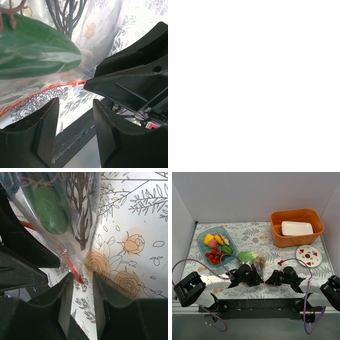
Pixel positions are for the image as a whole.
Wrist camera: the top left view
In the left-right direction, how far is the cucumber located at (20, 51) from the fingers, in centimetres? Round it. Use signs: + is right. -4
How far does the TCP still need to travel forward to reach the level of the cucumber located at (20, 51), in centimetres? Round it. 1
